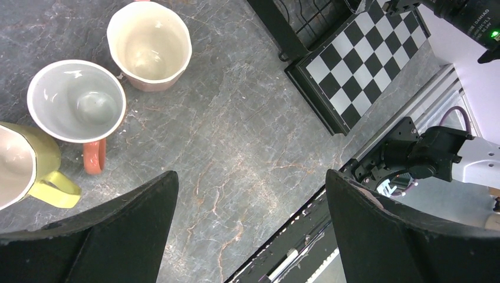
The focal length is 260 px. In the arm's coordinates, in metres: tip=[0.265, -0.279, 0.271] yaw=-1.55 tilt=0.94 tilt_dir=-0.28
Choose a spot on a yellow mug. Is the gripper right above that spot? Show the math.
Yellow mug: pixel (28, 144)
Where the gripper would land: (189, 155)
Error right in the image: about -0.157 m
Error up in the image: about 0.018 m
Image right, in the arm's axes = (cos(yaw), sin(yaw)) = (cos(-1.55), sin(-1.55)) = (0.021, -1.000)
Image up, in the arm's axes = (-sin(yaw), cos(yaw)) = (1.000, 0.021)
Move = error right * image right + error up * image up = -0.157 * (0.021, -1.000) + 0.018 * (1.000, 0.021) = (0.015, 0.157) m
Goal = tip + move = (0.265, -0.279) + (0.015, 0.157) = (0.280, -0.122) m
Length of the move = sqrt(0.015^2 + 0.157^2) = 0.158 m
Lined up (within 0.02 m)? 0.158 >= 0.02, so no
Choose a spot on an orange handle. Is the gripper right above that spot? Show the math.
Orange handle: pixel (94, 148)
Where the gripper would land: (189, 155)
Error right in the image: about -0.111 m
Error up in the image: about 0.013 m
Image right, in the arm's axes = (cos(yaw), sin(yaw)) = (cos(-1.55), sin(-1.55)) = (0.021, -1.000)
Image up, in the arm's axes = (-sin(yaw), cos(yaw)) = (1.000, 0.021)
Move = error right * image right + error up * image up = -0.111 * (0.021, -1.000) + 0.013 * (1.000, 0.021) = (0.011, 0.111) m
Goal = tip + move = (0.265, -0.279) + (0.011, 0.111) = (0.276, -0.168) m
Length of the move = sqrt(0.011^2 + 0.111^2) = 0.112 m
Lined up (within 0.02 m)? 0.112 >= 0.02, so no
